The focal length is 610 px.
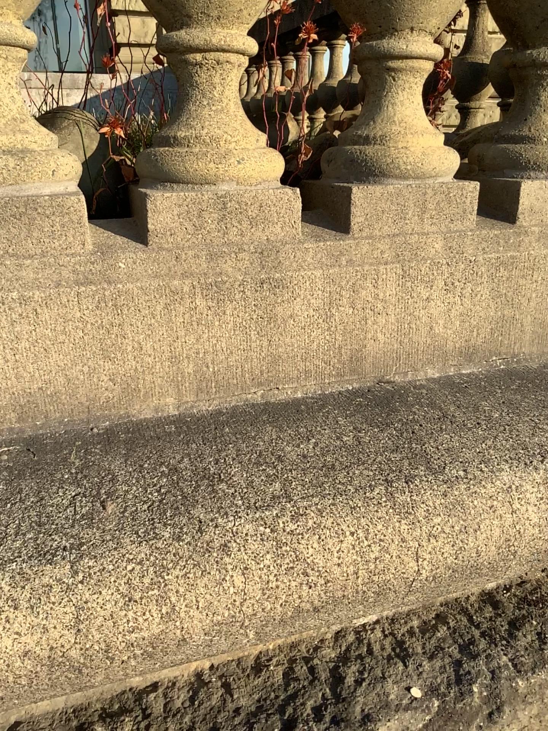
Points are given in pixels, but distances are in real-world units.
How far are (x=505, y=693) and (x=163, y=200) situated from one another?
2.33ft

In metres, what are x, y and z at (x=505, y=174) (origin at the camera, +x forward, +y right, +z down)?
(0.88, 0.34, -0.27)

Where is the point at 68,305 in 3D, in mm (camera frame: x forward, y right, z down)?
(667, -224, -57)

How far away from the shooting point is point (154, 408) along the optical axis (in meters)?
0.74

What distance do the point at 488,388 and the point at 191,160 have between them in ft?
1.61

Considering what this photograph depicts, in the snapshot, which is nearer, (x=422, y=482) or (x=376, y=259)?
(x=422, y=482)

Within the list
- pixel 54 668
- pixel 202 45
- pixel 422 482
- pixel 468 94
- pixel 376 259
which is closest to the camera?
pixel 54 668

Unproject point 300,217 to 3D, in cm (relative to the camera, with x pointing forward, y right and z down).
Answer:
(83, 4, -19)

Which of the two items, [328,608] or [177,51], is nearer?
[328,608]

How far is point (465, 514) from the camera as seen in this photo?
0.63m

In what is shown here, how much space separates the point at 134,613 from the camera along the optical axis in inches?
20.7

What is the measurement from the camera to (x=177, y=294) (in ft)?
2.31

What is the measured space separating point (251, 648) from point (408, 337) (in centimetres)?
44

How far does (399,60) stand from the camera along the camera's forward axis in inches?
30.8

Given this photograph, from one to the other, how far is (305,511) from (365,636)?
0.27 metres

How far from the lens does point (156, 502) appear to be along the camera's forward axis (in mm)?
592

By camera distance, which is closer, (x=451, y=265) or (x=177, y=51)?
(x=177, y=51)

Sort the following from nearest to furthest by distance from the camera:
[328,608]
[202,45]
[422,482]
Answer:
[328,608], [422,482], [202,45]

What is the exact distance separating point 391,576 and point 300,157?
634 mm

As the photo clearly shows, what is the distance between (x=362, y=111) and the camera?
2.73ft

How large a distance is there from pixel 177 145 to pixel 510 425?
525mm

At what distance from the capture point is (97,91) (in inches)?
33.9

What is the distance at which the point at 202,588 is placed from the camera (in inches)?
21.3
